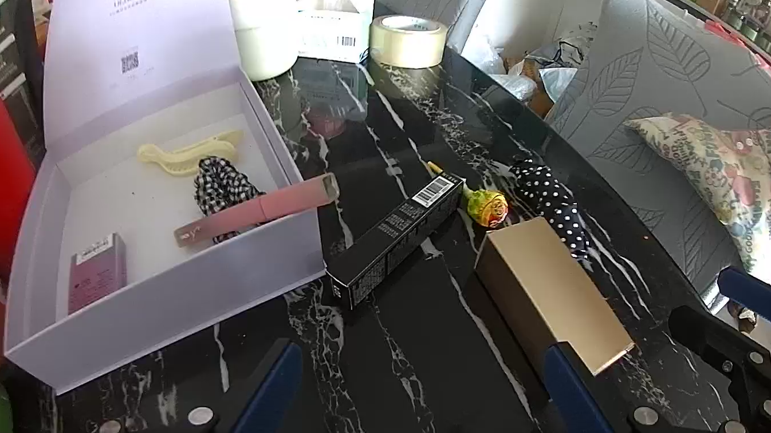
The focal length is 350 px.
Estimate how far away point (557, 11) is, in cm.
177.9
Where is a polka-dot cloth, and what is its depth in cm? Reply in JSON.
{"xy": [540, 192], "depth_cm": 26.2}
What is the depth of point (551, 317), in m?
0.17
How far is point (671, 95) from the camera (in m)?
0.37
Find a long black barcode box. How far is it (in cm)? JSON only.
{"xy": [371, 259], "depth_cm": 19.4}
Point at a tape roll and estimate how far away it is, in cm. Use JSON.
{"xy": [409, 42], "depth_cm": 39.0}
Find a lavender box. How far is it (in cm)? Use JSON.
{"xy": [158, 24], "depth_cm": 22.0}
